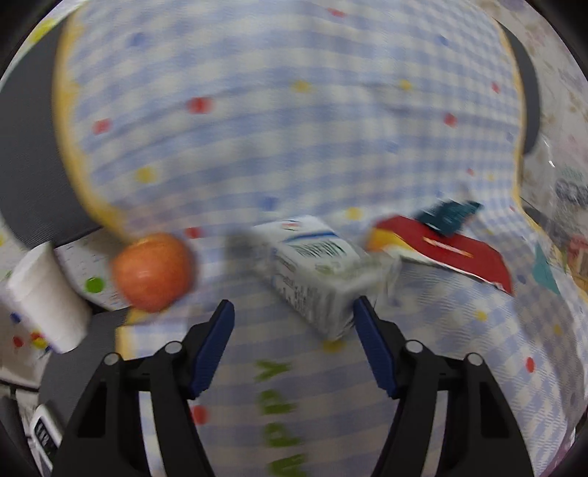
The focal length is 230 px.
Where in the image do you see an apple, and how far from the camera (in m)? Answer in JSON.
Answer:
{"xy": [152, 272], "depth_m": 0.156}

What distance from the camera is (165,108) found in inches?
4.59

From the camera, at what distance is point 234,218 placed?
19.8cm

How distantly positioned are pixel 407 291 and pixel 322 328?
0.086 m

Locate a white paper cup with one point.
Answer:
(43, 297)

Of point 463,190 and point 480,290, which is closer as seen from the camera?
point 480,290

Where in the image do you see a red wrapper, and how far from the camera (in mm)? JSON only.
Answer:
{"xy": [452, 250], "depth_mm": 182}

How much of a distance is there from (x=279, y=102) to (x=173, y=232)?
0.493 ft

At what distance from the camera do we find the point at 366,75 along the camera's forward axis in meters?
0.143

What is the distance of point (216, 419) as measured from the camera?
0.111 metres

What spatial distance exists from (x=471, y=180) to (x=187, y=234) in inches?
14.26

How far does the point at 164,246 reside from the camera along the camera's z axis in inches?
6.63

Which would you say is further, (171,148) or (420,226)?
(420,226)

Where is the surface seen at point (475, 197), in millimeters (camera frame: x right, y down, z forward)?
(263, -72, 242)

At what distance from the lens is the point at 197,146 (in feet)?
0.465

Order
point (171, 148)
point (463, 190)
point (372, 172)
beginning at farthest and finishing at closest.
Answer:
point (463, 190) → point (372, 172) → point (171, 148)

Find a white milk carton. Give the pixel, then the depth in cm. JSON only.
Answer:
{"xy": [320, 279], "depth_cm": 13.0}

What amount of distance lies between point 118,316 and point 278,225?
0.195 m

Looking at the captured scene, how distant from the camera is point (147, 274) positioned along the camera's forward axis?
0.505 ft

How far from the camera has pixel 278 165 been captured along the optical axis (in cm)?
16.9

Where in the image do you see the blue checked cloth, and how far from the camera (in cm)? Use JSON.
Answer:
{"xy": [294, 147], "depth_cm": 16.2}

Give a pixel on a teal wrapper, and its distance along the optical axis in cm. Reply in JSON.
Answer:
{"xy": [448, 215], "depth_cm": 19.5}

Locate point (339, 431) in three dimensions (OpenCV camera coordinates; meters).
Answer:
(0.027, 0.107, 0.097)
